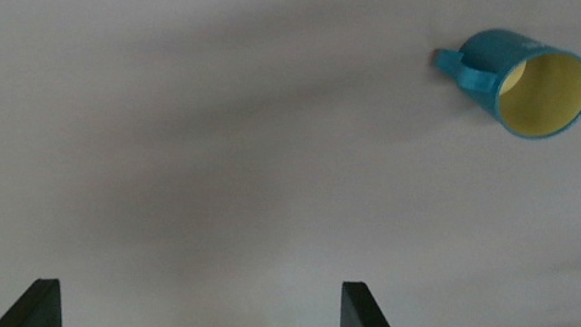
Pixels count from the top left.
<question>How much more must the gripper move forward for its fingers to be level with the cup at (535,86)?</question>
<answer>11.9 inches or so.</answer>
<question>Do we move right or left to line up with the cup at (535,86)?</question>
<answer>Right, judging by the image.</answer>
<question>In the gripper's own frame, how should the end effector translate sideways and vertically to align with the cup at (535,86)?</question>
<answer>You'd move 12.1 inches to the right and 2.3 inches up.</answer>
